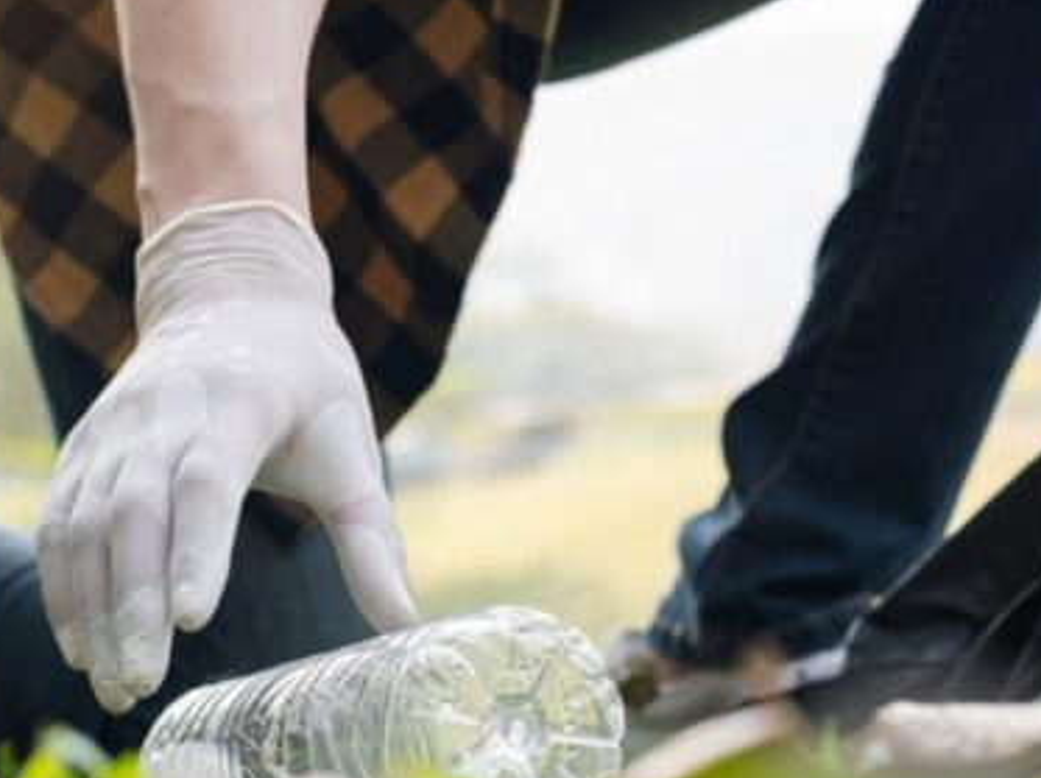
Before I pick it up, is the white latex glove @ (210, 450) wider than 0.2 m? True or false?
False.
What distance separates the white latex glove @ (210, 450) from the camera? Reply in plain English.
I'd estimate 1.27 m.
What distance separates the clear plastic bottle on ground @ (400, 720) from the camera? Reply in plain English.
The clear plastic bottle on ground @ (400, 720) sits about 1.16 m away.
